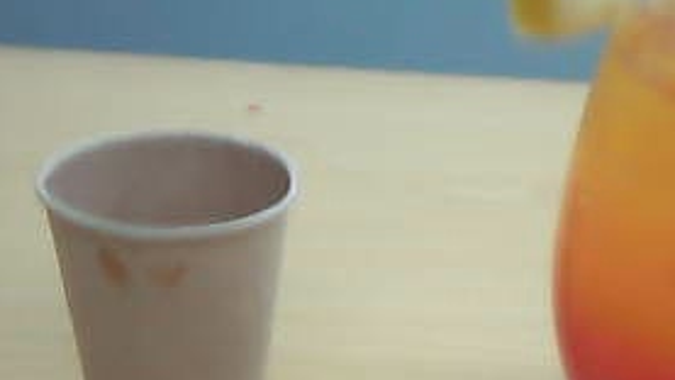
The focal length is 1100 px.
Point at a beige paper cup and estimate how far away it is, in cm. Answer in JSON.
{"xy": [137, 200], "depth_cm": 36.1}
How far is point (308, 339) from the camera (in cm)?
43.1
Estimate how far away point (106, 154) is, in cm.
34.9
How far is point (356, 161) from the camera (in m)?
0.593
